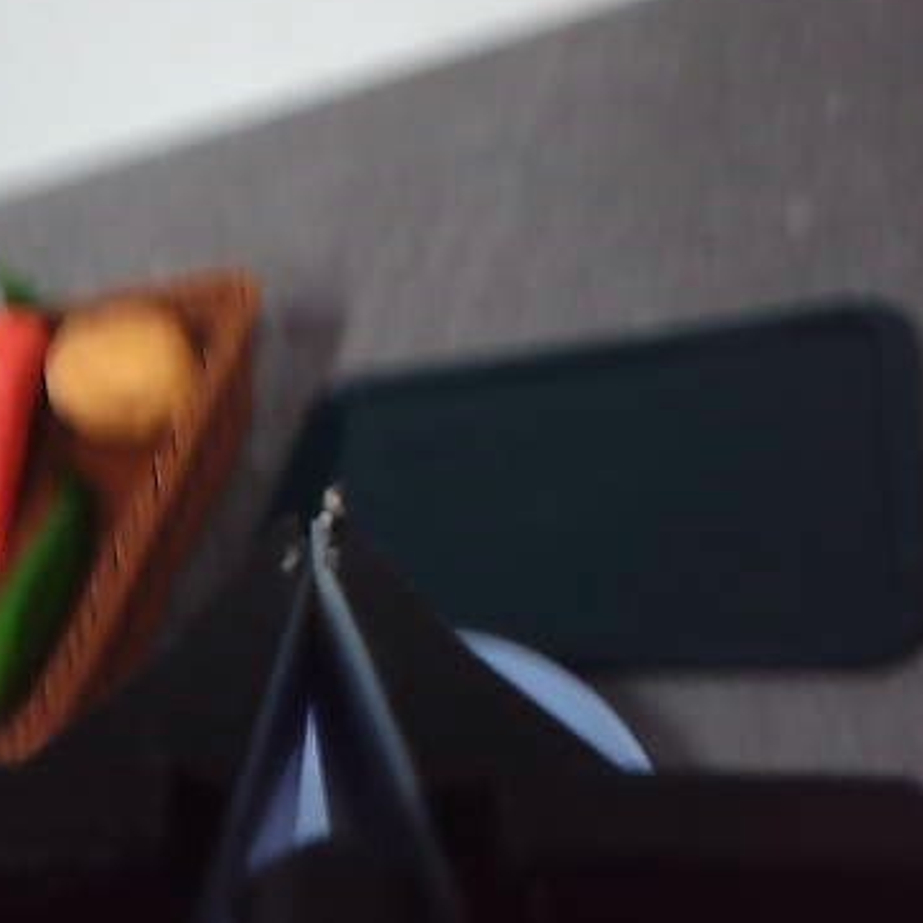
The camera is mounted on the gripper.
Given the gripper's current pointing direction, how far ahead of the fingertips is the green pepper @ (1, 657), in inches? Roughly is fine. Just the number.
12
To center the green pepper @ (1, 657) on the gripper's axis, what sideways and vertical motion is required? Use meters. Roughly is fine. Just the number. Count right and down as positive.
[-0.13, 0.24]
